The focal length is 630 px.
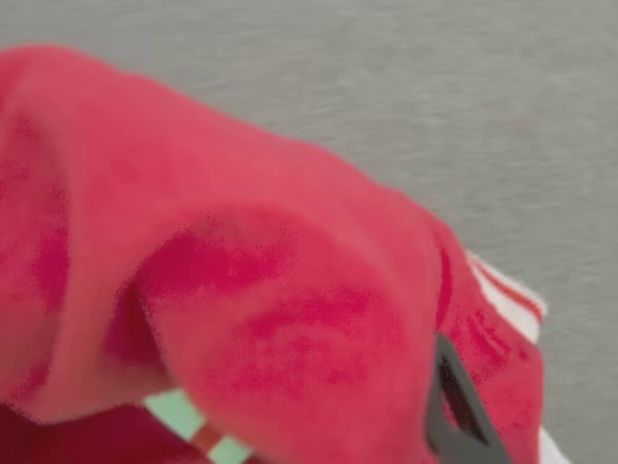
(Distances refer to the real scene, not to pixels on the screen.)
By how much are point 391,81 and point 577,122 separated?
3.15 inches

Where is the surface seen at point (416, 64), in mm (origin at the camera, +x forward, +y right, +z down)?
(263, 45, -70)

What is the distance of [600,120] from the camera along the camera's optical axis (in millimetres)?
256

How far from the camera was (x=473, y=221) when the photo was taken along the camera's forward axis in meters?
0.234

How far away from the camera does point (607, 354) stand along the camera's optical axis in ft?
0.702

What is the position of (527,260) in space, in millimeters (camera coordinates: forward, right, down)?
(228, 81, 10)

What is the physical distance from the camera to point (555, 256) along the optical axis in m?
0.229

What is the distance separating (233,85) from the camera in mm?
254

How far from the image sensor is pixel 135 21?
0.265 m

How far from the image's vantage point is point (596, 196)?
24.0 cm

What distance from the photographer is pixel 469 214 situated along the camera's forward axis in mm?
235

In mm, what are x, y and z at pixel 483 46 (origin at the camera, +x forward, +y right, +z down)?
(269, 75, -80)

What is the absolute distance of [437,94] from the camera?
0.843ft
